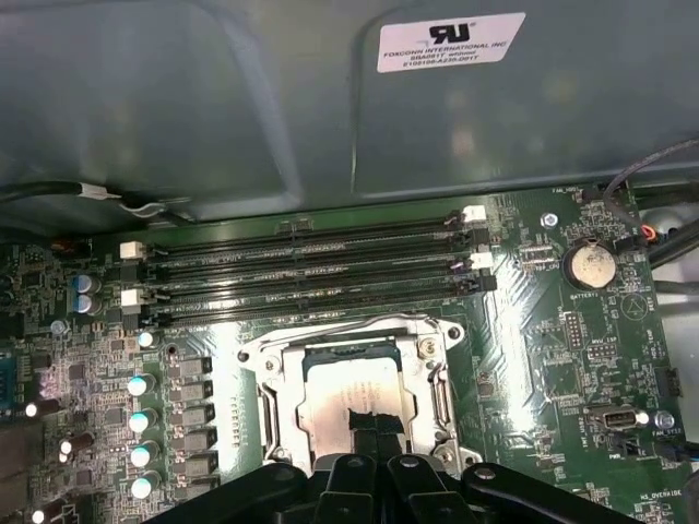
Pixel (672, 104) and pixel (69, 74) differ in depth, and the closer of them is pixel (69, 74).
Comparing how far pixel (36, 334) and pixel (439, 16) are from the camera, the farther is pixel (36, 334).
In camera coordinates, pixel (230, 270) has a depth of 199 mm.
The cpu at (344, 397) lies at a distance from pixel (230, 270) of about 77 mm.
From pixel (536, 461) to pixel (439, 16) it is 182 mm.
